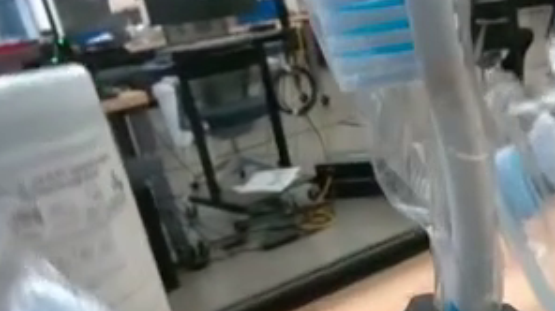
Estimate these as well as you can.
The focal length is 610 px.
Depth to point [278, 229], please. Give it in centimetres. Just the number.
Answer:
324.0
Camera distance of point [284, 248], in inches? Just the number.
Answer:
118.9
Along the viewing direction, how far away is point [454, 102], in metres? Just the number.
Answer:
0.082
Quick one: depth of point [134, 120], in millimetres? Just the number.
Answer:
3303
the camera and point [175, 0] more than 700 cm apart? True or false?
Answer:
false
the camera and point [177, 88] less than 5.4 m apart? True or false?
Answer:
true
